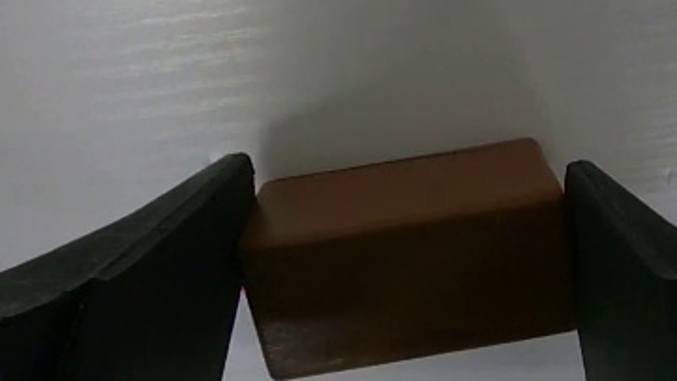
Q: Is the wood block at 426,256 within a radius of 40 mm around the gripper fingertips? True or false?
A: True
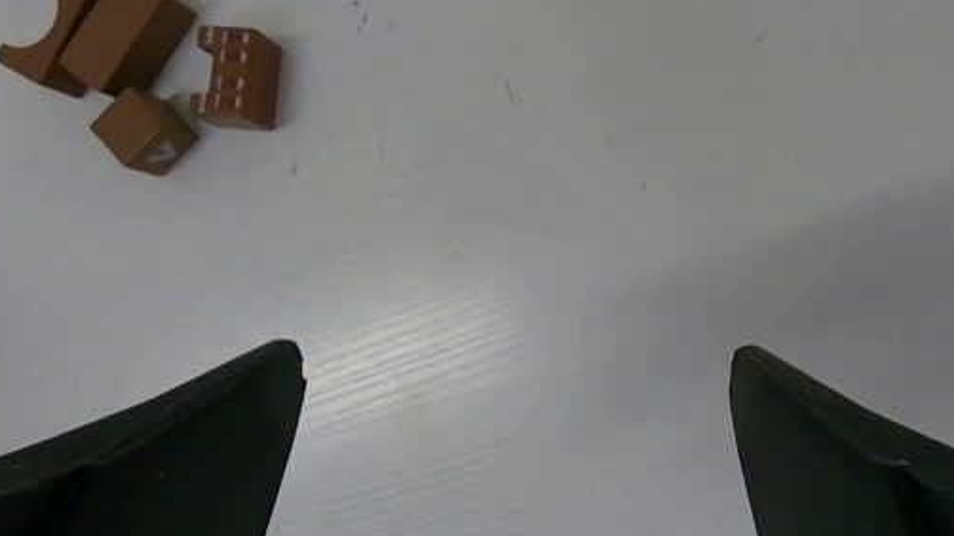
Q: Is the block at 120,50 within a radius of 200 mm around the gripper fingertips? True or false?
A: False
